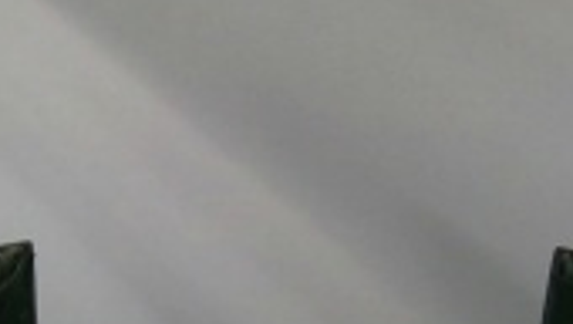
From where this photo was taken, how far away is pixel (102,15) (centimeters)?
22.1 centimeters
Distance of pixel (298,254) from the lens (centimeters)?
17.3 centimeters
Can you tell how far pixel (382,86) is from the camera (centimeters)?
20.0 centimeters
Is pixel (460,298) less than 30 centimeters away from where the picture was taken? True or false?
True
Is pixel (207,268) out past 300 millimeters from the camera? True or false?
False
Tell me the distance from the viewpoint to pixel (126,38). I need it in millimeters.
215 millimeters
